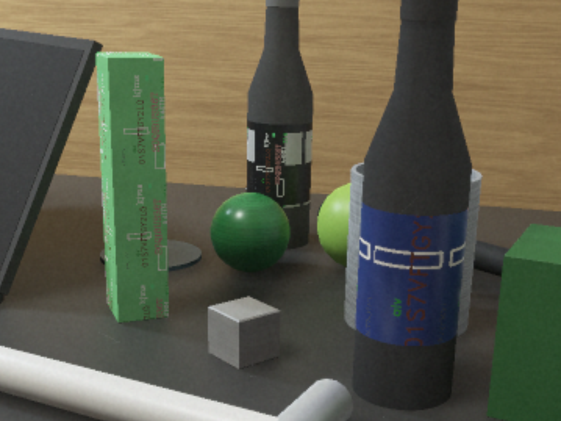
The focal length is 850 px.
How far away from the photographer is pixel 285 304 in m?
0.648

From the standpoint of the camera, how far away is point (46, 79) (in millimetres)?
677

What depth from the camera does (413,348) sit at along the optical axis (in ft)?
1.548

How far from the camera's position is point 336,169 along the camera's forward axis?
114.0 centimetres

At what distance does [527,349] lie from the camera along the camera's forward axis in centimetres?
45.7

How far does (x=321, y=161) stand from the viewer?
1.143m

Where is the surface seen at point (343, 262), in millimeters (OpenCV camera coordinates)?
(53, 44, 717)

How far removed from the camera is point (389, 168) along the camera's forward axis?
45.4cm

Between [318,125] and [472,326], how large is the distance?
22.17 inches

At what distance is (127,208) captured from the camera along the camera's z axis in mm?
587

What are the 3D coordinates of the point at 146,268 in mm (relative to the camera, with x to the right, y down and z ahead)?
(-94, 41, 601)

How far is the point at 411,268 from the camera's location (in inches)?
18.15

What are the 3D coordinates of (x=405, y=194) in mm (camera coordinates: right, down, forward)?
(66, -8, 453)
